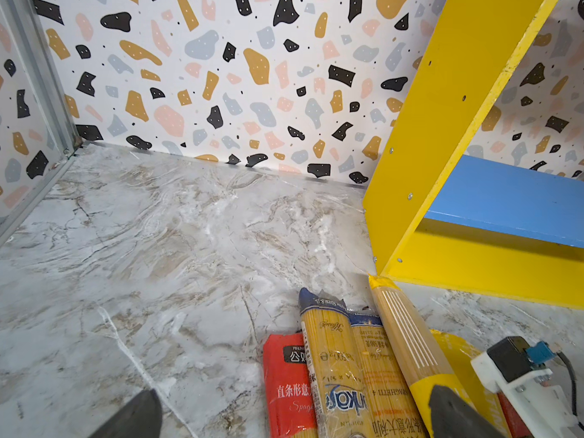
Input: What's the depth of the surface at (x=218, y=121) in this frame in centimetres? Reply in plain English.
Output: The surface at (x=218, y=121) has a depth from the camera of 61.6 cm.
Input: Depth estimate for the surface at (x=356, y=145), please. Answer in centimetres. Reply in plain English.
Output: Looking through the camera, the surface at (x=356, y=145) is about 66.2 cm away.
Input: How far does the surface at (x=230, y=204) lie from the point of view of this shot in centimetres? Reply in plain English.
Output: The distance between the lens and the surface at (x=230, y=204) is 54.7 cm.
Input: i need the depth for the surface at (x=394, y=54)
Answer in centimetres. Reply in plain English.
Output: From where the picture was taken, the surface at (x=394, y=54) is about 55.5 cm away.
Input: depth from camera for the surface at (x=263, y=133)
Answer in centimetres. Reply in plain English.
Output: Relative to the camera, the surface at (x=263, y=133) sits at a depth of 63.6 cm.
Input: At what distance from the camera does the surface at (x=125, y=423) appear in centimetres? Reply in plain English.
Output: Looking through the camera, the surface at (x=125, y=423) is about 7.3 cm away.
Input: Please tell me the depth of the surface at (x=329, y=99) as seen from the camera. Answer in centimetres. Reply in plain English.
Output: The surface at (x=329, y=99) sits 60.0 cm from the camera.
